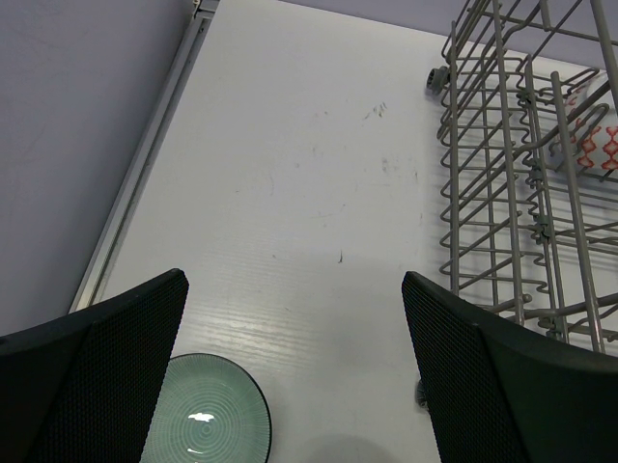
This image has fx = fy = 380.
State the lateral offset of the pale green bowl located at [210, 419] with respect to the gripper tips.
1. left by 7.4 cm 2. right by 7.4 cm
1
State the lateral offset of the red lattice located at [610, 149] with respect to the gripper tips.
1. left by 31.2 cm 2. right by 31.2 cm
2
if the hand moves 40 cm straight ahead, does it still fall short of the red lattice located at [610, 149]
1. No 2. Yes
1
